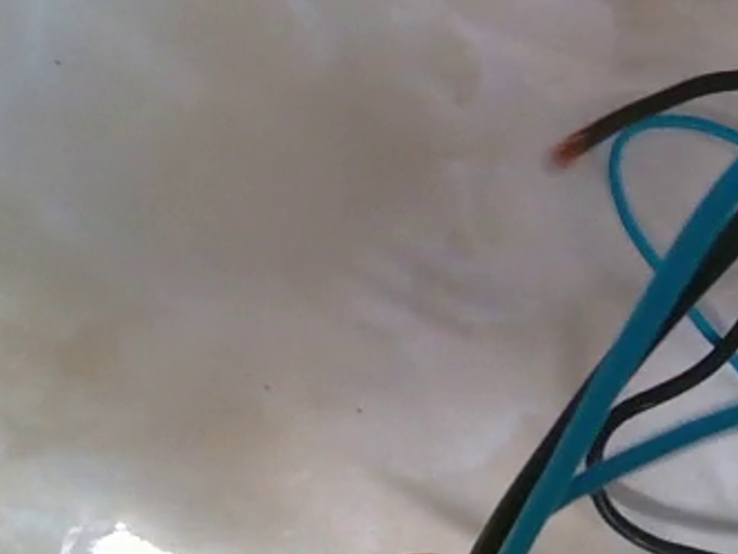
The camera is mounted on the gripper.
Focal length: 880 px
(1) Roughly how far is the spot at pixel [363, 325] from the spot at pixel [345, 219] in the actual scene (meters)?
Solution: 0.016 m
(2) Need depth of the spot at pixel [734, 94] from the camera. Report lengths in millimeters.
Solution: 130 mm
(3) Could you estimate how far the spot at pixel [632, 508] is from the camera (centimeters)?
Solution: 13.8 cm
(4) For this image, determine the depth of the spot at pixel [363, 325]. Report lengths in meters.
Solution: 0.132 m
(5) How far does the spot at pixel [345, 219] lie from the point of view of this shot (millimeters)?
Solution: 129 mm
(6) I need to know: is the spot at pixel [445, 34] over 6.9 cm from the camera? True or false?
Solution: true
